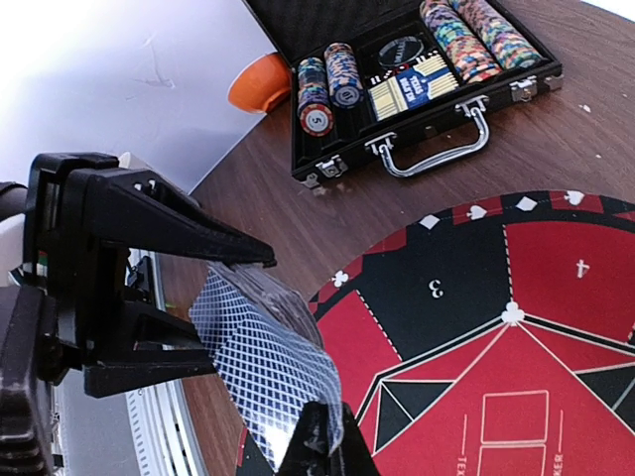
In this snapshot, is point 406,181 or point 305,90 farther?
point 305,90

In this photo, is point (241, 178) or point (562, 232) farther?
point (241, 178)

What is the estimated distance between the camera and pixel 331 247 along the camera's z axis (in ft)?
1.068

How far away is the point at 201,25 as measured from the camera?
1.379 feet

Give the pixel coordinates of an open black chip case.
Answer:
(407, 79)

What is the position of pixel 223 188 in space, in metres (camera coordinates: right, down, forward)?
(-0.144, -0.068, 0.477)

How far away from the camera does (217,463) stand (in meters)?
0.287

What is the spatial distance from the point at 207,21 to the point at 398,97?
324 mm

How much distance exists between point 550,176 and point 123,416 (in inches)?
24.01

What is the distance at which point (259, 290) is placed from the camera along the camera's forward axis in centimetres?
11.7

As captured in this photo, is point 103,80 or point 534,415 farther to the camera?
point 103,80

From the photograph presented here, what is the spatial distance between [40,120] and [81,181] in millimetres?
519

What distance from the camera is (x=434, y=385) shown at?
0.219 metres

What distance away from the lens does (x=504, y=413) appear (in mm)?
183

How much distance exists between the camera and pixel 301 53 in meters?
0.443

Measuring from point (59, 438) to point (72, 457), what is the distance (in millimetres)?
118

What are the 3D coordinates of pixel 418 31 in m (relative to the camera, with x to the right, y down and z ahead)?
(0.127, -0.269, 0.377)

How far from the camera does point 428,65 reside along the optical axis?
31.5cm
